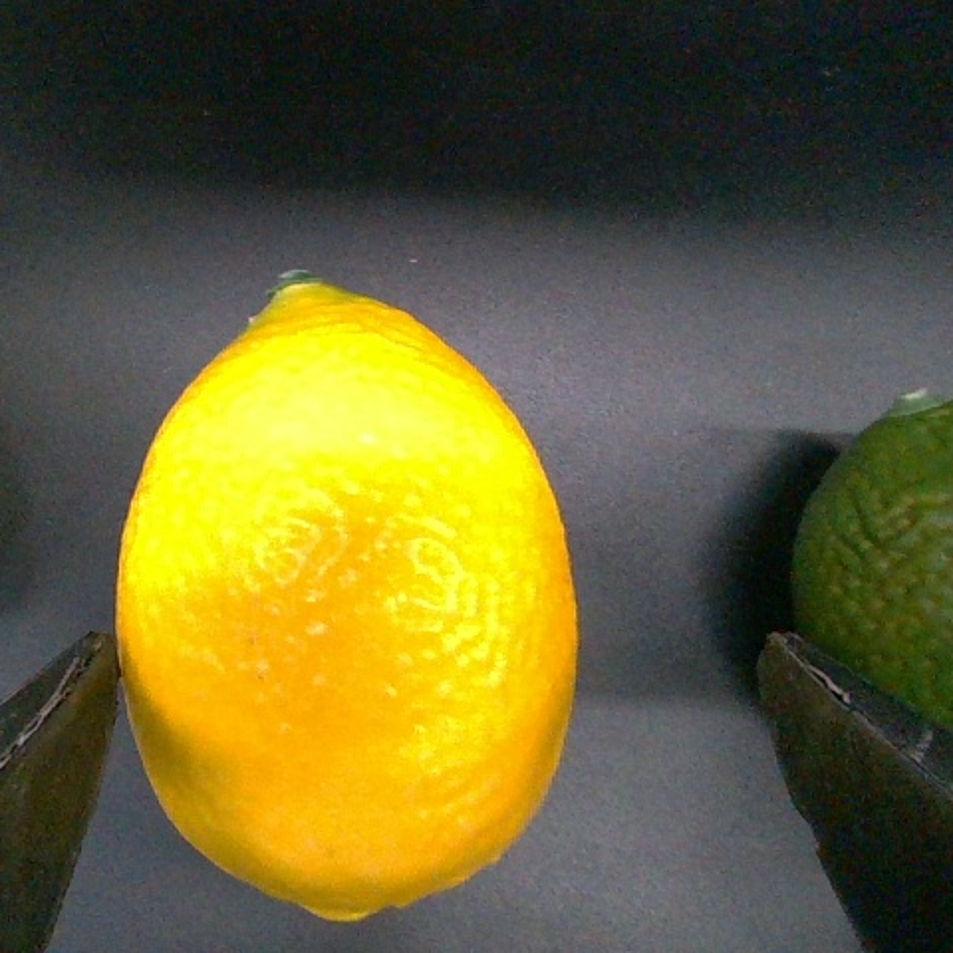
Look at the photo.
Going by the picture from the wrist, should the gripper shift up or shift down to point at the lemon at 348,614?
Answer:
Should be up.
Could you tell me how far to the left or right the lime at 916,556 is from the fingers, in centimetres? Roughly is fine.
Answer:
7 cm right to line up with the lime at 916,556.
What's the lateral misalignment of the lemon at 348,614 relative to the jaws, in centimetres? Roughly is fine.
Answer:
1 cm left, roughly.
